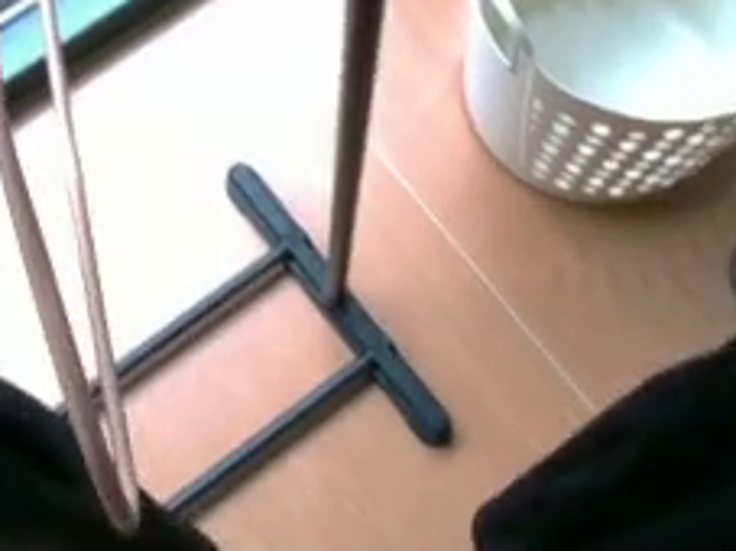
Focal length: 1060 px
In this picture, how far from the camera is pixel [698, 8] (meters)? 1.32m
what is distance of pixel [144, 364] to the camera
In meters, please. 1.19m
How far is pixel [462, 46] from me, looking through this camera (meters)? 1.33m
Quick sanity check: pixel [380, 338] more than 0.57m out from the camera? Yes
